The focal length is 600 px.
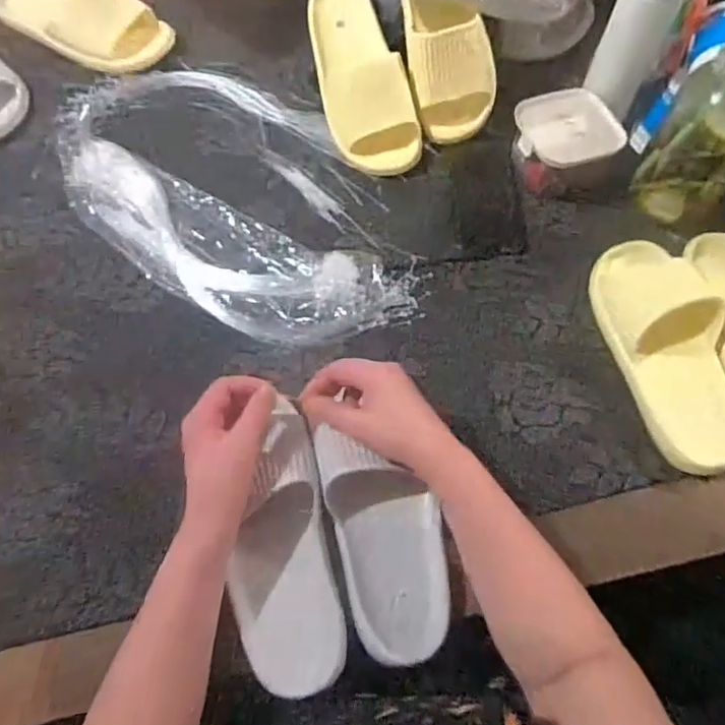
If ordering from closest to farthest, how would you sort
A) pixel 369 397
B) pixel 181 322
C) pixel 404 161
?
pixel 369 397 → pixel 181 322 → pixel 404 161

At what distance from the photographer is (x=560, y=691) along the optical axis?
420 mm

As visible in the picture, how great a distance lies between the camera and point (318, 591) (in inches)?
20.45

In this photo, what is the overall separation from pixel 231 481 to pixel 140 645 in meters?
0.135

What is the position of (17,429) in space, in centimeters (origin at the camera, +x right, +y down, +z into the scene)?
(-34.4, 6.7, 60.1)

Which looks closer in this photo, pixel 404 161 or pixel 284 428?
pixel 284 428

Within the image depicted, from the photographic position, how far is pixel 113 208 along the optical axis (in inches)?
27.46

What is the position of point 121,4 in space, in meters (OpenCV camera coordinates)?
(-0.317, -0.470, 0.787)

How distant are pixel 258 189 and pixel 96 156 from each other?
0.651 feet

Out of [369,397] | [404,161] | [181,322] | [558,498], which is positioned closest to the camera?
[369,397]

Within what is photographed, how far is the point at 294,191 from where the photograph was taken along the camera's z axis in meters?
0.720

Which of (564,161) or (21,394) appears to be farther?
(564,161)

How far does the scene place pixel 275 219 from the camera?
707mm

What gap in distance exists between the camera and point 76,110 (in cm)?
76.0

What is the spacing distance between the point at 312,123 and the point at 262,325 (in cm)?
30.5

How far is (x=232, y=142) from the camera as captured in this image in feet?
2.469

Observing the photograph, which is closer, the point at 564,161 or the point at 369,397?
the point at 369,397

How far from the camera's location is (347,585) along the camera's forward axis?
0.520 m

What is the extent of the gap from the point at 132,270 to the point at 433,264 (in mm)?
339

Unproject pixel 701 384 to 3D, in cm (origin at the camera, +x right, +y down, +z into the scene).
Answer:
(33.7, 2.2, 59.5)

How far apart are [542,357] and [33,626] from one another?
1.780 feet

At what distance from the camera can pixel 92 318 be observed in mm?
653

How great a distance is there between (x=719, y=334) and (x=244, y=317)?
19.39 inches
